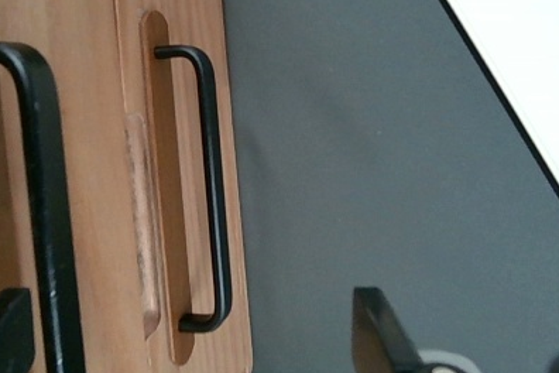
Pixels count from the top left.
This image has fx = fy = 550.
Hand frame: the black handle @ [194, 322]'s up/down offset from the tool axis?
Answer: down by 9.3 centimetres
How far away along the pointing direction is the black handle @ [194, 322] from the gripper fingertips?
Answer: 15.6 centimetres
